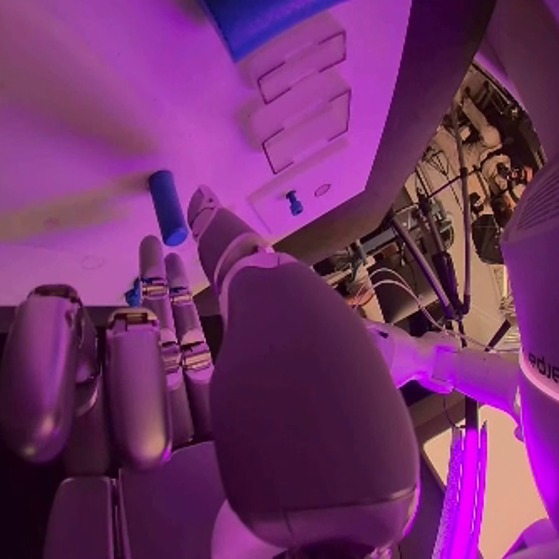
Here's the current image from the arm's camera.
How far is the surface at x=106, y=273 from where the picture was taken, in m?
It's about 0.195 meters away.
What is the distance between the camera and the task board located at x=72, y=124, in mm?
The camera is 69 millimeters from the task board located at x=72, y=124.
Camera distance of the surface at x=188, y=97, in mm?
Roughly 103 millimeters.
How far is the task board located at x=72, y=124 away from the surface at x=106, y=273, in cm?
Around 16.3 centimeters.
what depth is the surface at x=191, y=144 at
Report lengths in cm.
It's about 13.1 centimeters away.
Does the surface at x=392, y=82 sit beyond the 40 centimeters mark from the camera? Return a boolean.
False
